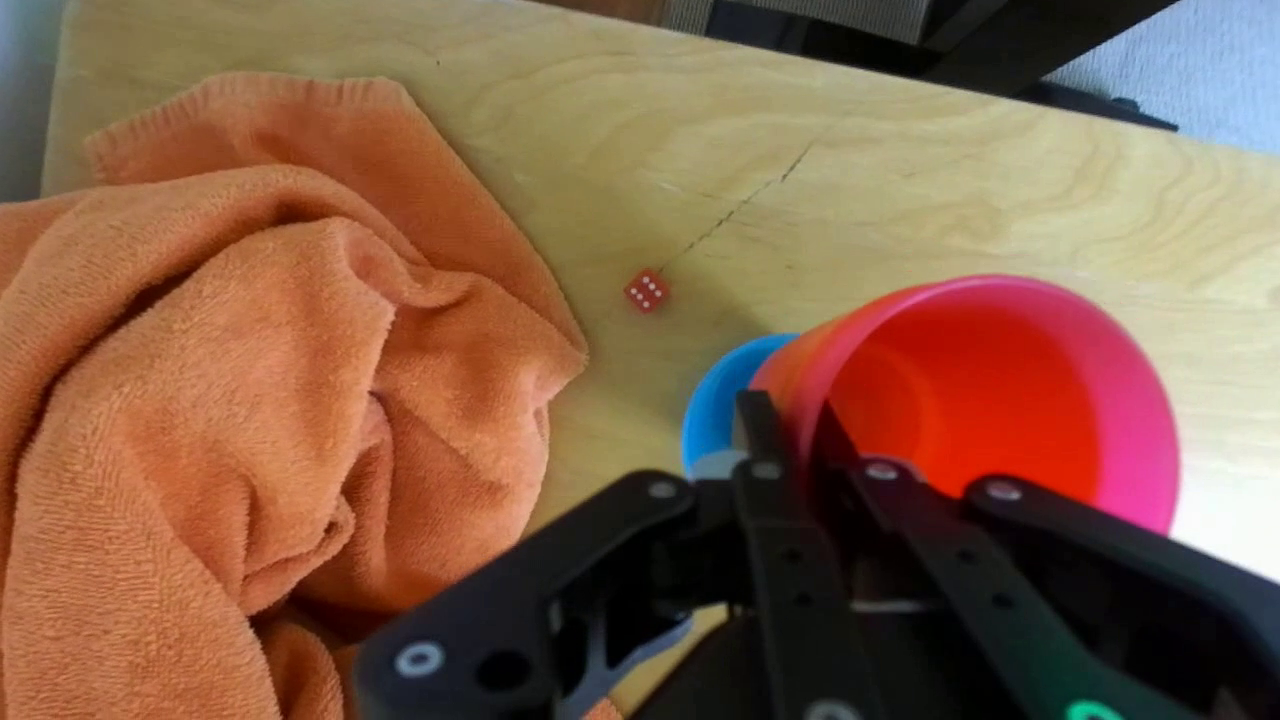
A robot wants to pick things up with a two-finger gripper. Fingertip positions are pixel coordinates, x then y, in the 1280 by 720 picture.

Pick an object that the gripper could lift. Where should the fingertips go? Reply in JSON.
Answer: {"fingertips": [[600, 321], [690, 255]]}

